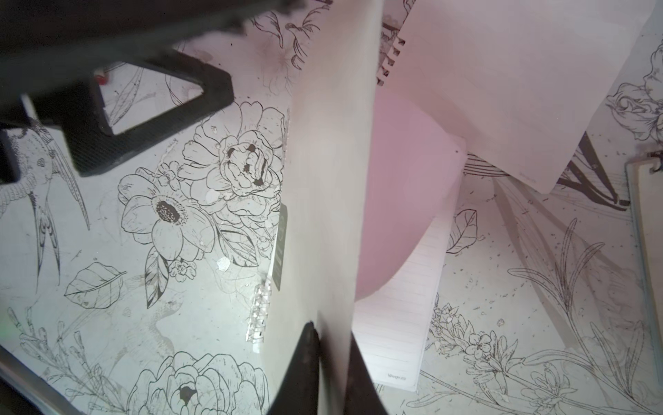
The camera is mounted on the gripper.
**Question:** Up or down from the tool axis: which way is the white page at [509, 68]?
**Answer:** Up.

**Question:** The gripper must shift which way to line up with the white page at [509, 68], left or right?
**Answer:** Right.

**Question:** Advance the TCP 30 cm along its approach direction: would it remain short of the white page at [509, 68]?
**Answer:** No.

